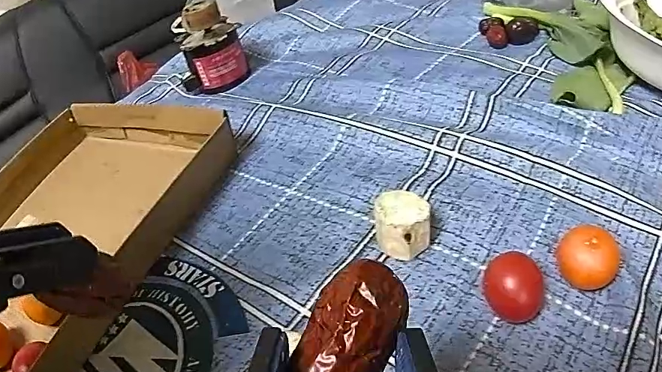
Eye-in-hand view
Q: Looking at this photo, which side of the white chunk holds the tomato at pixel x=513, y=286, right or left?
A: right
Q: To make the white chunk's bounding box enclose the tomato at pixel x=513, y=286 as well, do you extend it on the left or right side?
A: right
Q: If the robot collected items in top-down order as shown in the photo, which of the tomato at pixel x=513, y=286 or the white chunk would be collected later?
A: the tomato
